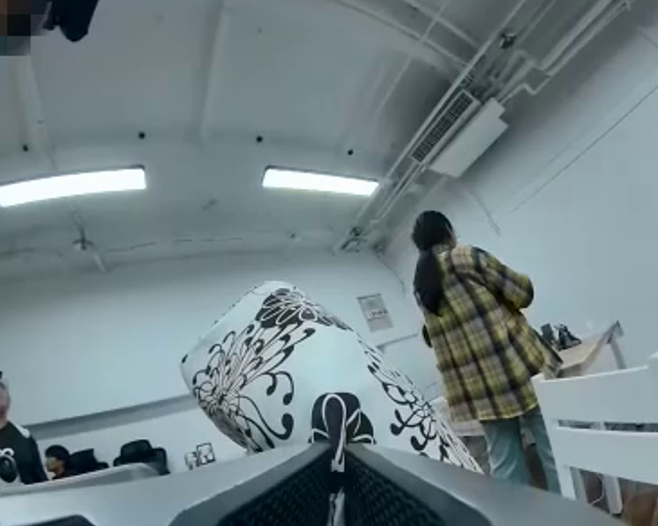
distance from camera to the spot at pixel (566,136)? 2.04 m
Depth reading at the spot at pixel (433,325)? 1.08 m
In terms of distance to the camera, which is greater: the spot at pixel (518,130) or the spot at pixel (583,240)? The spot at pixel (518,130)
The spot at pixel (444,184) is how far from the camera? 3.40 m
